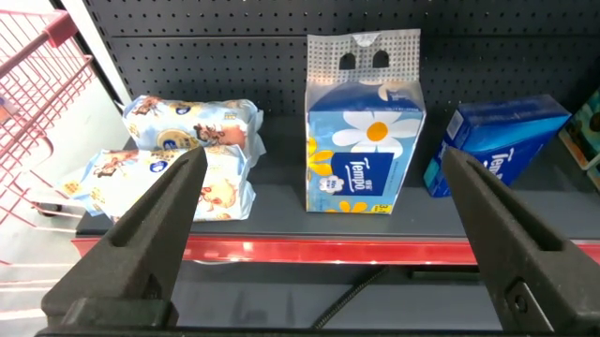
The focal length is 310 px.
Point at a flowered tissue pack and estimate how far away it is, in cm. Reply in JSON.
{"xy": [366, 106], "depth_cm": 34.3}
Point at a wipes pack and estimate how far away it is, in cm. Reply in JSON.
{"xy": [170, 124], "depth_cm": 49.7}
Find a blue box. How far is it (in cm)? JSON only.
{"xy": [501, 130], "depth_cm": 41.2}
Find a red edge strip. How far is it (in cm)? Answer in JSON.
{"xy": [298, 251], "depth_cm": 46.8}
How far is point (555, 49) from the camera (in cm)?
53.5
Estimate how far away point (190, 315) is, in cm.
75.7
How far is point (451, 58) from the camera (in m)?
0.553
